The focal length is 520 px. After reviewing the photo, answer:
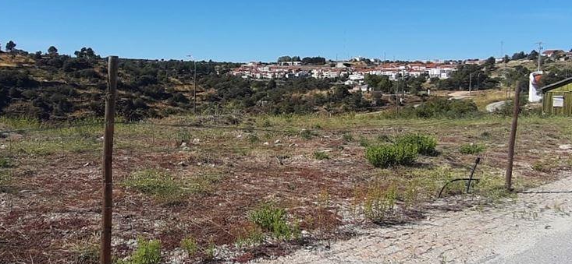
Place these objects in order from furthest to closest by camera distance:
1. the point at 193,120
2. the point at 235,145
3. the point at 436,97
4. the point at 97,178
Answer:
the point at 436,97, the point at 193,120, the point at 235,145, the point at 97,178

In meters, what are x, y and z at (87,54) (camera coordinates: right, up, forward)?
(-19.71, 7.73, 49.72)

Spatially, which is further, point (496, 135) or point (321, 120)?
point (321, 120)

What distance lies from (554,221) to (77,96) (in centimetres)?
2825

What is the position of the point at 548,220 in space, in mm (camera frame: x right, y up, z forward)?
(3000, -1029, 6603)

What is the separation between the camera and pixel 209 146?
12940 mm

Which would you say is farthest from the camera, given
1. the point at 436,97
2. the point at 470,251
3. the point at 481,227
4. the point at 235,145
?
the point at 436,97

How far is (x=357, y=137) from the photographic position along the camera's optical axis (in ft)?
52.3

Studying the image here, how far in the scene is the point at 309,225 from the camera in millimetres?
5773

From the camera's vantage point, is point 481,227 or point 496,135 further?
point 496,135

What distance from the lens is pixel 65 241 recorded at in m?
4.68

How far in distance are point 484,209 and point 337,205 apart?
1.85 m

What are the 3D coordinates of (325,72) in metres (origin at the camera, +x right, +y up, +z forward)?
(4.90, 7.80, 70.33)

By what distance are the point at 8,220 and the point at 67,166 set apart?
3.83m

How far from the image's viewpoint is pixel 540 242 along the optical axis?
563 cm

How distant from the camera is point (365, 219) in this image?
20.3 feet

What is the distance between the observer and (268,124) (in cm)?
2003

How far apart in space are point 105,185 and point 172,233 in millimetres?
1734

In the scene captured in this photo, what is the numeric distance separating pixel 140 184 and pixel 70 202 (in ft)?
4.49

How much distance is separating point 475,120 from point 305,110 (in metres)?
10.1

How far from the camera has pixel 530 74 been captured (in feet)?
204

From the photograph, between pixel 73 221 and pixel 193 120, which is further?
pixel 193 120

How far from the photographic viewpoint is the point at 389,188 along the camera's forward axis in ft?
24.9
